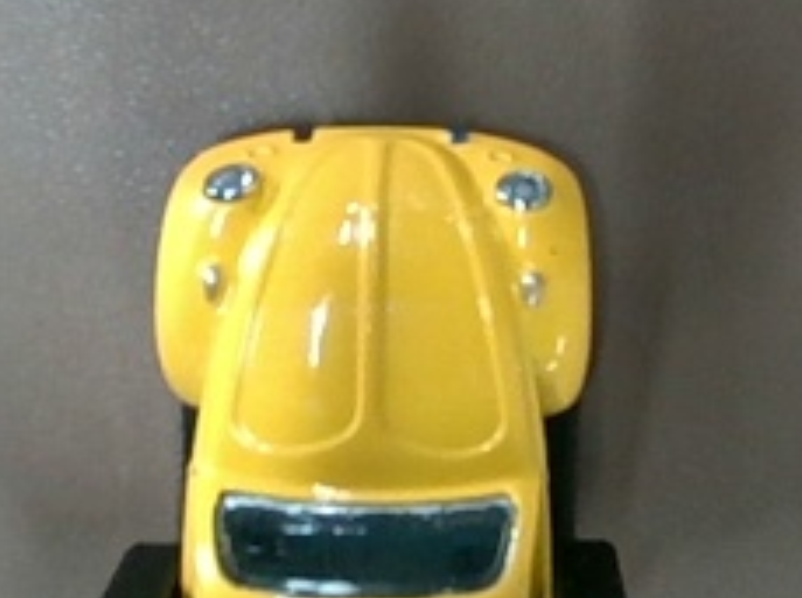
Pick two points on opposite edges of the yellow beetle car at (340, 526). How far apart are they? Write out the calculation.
True span ≈ 3.7 cm
Edges: (183, 526), (548, 526)
Span in pixels = 548 − 183 = 365 px
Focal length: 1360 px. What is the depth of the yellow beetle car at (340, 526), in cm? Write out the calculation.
Depth = focal length × true span / span in pixels = 1360 × 3.7 / 365 = 13.8 cm
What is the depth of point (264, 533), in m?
0.136
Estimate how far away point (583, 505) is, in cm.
16.4
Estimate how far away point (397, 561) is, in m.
0.136
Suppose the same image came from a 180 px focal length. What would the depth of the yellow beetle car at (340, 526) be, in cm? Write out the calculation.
Depth = focal length × true span / span in pixels = 180 × 3.7 / 365 = 1.8 cm
